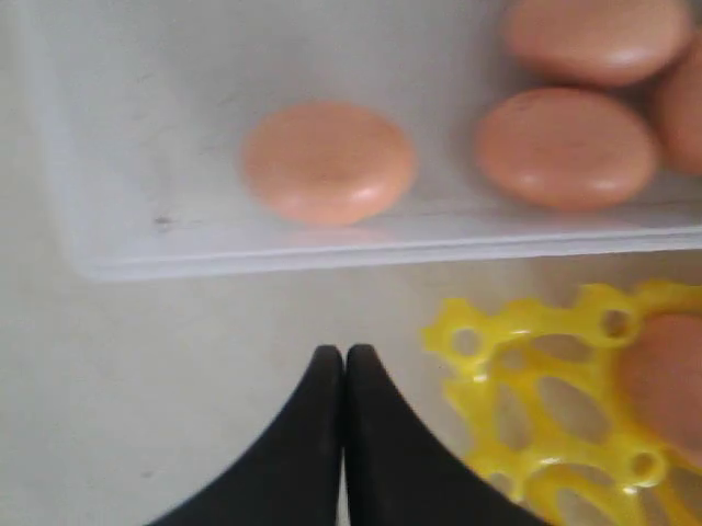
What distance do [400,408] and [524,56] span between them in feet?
0.47

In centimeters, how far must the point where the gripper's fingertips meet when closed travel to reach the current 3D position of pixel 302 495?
5.5

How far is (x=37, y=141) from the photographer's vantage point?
0.20 m

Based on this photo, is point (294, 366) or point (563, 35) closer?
point (563, 35)

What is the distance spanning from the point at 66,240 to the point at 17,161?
3.4cm

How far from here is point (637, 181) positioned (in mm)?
178

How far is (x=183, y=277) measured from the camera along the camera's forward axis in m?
0.21

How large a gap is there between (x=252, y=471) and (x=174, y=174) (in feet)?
0.51

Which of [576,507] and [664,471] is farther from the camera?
[576,507]

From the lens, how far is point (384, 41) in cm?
20.7

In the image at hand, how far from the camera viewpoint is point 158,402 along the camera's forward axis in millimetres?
216

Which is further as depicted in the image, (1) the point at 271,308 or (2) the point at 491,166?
(1) the point at 271,308

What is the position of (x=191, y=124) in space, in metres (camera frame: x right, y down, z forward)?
(-0.060, -0.044, 0.205)

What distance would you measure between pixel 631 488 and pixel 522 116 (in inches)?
5.40

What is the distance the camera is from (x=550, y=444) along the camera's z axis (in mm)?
203

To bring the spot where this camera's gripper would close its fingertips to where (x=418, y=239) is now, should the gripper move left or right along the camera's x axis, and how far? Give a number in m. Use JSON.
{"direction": "right", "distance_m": 0.028}

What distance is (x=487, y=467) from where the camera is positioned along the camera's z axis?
20.3 centimetres

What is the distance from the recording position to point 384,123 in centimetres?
17.6

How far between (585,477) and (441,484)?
17.0cm

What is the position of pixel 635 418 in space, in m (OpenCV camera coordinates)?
(0.098, 0.061, 0.187)

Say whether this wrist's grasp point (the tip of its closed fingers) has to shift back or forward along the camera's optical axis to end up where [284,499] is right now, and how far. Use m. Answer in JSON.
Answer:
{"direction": "back", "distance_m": 0.056}

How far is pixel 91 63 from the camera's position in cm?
20.0

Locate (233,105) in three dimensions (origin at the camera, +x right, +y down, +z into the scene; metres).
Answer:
(-0.044, -0.051, 0.205)

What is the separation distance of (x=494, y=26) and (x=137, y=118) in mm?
140

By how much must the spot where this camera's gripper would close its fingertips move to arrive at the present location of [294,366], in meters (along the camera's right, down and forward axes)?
(-0.022, 0.019, 0.099)
